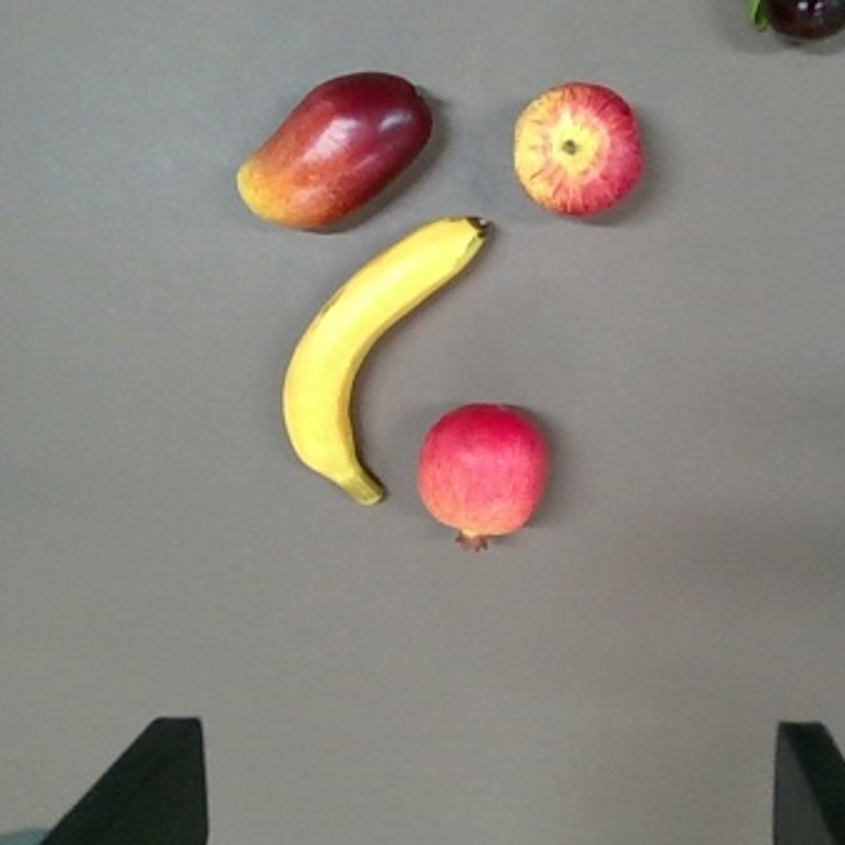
Q: need to line up on the apple at (578, 138), how much each way
No need to be exact. Answer in a sentence.
A: To aim the arm at the apple at (578, 138), jog it 1 inch right and 7 inches up.
Q: What tool-frame translation puts the tip on the banana at (411, 268)? No need to be exact. Answer in a sentence.
A: In the end effector's own frame, reaching the banana at (411, 268) takes a move of 3 inches left, 4 inches up and 16 inches forward.
Q: Determine if the end effector, advanced 30 inches along its pointing direction, would still be short of the apple at (578, 138).
A: No.
